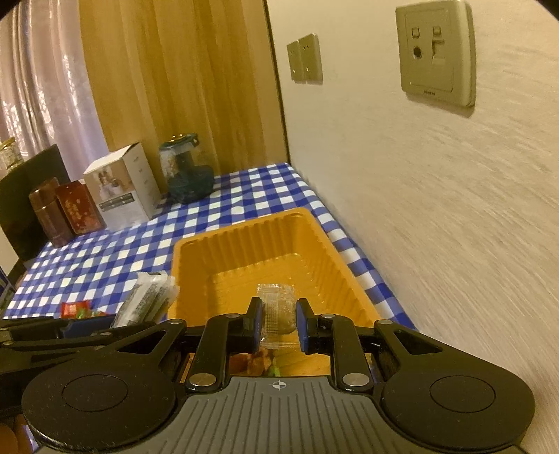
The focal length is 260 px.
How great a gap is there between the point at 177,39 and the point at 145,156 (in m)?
0.34

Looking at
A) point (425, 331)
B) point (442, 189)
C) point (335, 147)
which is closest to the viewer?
point (442, 189)

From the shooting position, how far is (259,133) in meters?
0.69

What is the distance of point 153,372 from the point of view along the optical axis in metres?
0.06

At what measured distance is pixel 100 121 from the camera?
0.55 metres

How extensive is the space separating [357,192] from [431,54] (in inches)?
9.84

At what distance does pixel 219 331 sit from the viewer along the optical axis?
0.08 metres

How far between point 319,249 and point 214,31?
61.6cm

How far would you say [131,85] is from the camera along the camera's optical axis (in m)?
0.53

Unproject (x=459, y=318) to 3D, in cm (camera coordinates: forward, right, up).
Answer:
(19.8, 17.4, -7.3)

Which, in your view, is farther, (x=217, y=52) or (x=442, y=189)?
(x=217, y=52)

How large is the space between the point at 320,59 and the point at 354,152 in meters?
0.17

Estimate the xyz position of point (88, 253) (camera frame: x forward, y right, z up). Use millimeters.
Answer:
(544, -487, -29)

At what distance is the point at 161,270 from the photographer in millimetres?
450

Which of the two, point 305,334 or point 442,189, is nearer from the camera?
point 305,334

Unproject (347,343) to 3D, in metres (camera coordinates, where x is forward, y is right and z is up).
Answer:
(0.075, 0.022, -0.031)

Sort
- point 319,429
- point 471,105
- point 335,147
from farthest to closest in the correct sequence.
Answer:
point 335,147, point 471,105, point 319,429

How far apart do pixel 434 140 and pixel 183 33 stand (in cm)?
65.9

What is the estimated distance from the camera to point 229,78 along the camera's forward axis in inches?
23.08

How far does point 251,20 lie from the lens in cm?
49.9

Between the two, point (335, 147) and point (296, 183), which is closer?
point (335, 147)

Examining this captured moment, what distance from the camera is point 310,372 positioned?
26.4cm

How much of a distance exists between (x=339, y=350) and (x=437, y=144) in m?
0.20
